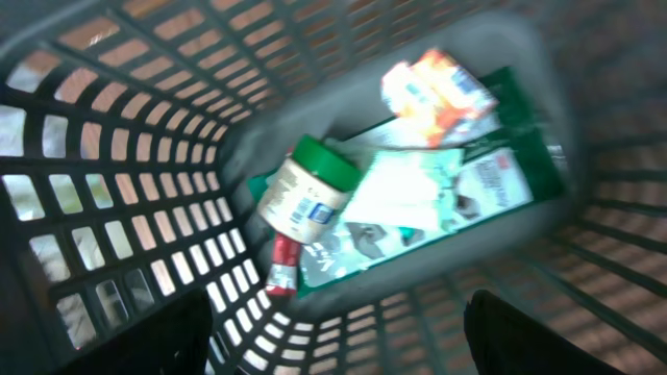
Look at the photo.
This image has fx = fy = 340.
### If this photo were mirrored horizontally, would the green-lidded jar at (305,192) appear to the left or right of the flat green packet at (462,198)?
right

### Taking x as the pixel column, increasing rightward, which object would argmin over x return: the flat green packet at (462,198) or the green-lidded jar at (305,192)?
the green-lidded jar

